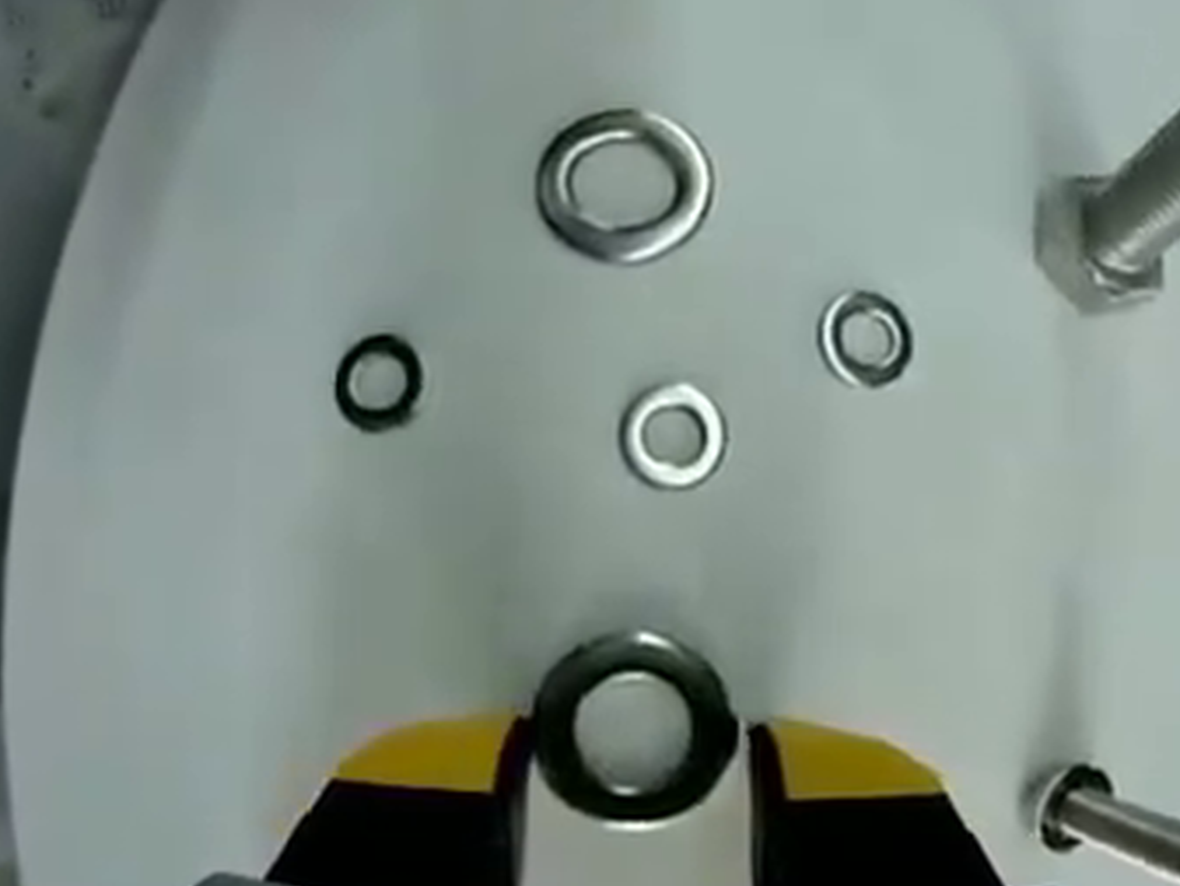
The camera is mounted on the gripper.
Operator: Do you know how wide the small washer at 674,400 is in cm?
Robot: approximately 1.9 cm
